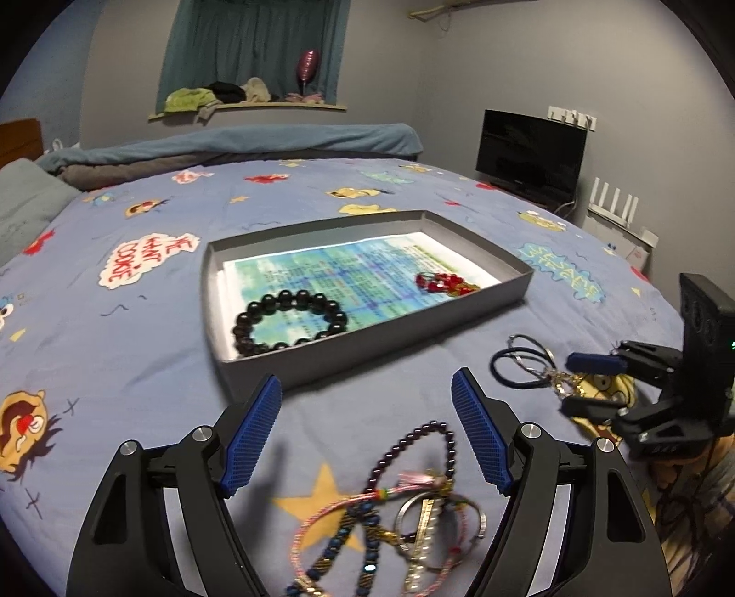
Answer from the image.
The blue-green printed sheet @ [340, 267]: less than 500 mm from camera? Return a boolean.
true
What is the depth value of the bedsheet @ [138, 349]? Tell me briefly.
It's about 170 mm away.
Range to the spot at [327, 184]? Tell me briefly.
Looks like 639 mm.
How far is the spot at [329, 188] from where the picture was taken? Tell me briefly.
Maybe 608 mm.
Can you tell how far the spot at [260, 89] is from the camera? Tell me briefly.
Its depth is about 1746 mm.
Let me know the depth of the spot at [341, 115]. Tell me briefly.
About 2005 mm.
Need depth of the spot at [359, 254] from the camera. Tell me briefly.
The camera is 325 mm from the spot at [359, 254].
